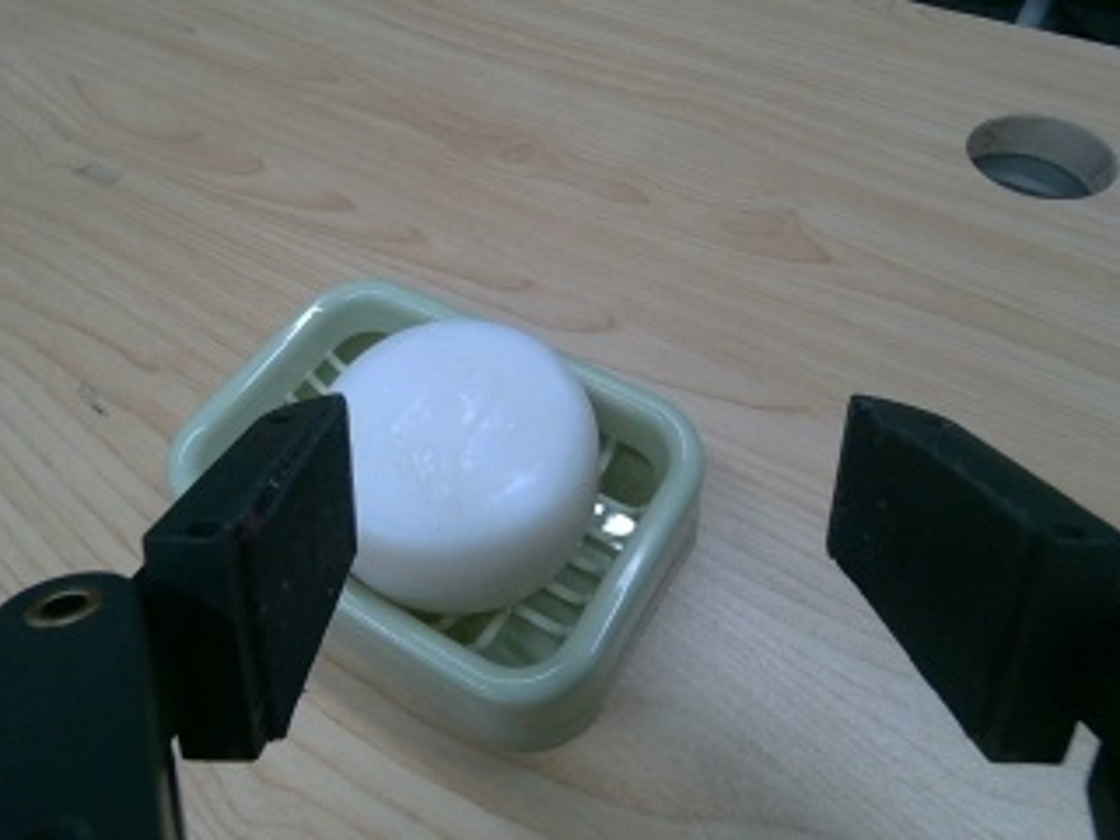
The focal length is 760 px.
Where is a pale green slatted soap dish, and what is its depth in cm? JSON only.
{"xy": [502, 673], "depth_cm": 15.3}
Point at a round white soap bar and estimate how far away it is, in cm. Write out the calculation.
Location: (467, 400)
Opposite edges: (459, 324), (486, 606)
Size in pixels = √((486 - 459)² + (606 - 324)²) = 283 px
Physical size ≈ 6.5 cm
Depth = focal length · physical size / size in pixels = 760 · 6.5 / 283 = 17.5 cm
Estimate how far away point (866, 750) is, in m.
0.169
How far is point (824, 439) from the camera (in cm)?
21.5
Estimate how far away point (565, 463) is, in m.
0.161
